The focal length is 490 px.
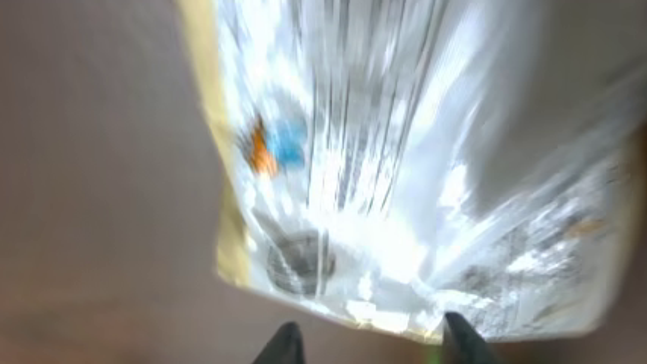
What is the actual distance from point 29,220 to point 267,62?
11.2 centimetres

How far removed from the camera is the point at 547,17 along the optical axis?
0.12 metres

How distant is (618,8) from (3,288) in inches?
9.64

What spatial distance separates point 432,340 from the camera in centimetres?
25.1

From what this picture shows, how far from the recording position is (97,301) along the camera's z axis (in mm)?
223

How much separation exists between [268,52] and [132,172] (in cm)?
6.6

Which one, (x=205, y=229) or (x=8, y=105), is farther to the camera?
(x=205, y=229)

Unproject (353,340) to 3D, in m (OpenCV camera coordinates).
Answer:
(0.017, 0.085, 0.263)

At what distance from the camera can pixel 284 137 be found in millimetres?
145

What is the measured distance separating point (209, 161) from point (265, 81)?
0.04m

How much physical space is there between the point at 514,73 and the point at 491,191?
0.163 feet

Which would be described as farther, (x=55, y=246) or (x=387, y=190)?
(x=55, y=246)

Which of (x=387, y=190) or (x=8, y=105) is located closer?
(x=8, y=105)

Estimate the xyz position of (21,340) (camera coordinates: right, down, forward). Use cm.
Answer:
(-14.8, 7.8, 25.3)

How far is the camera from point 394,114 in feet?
0.46

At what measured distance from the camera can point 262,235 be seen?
0.18 m

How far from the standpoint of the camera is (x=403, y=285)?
8.25 inches

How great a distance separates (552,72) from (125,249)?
0.531 feet

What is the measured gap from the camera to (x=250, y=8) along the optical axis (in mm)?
115

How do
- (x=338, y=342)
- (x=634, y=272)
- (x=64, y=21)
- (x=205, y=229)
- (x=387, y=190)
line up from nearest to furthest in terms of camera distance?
(x=64, y=21)
(x=387, y=190)
(x=205, y=229)
(x=634, y=272)
(x=338, y=342)

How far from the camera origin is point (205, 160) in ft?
0.51

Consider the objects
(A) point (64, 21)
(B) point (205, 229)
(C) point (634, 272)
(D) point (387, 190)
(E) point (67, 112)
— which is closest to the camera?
(A) point (64, 21)

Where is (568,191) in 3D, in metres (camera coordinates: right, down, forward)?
(0.086, 0.003, 0.166)
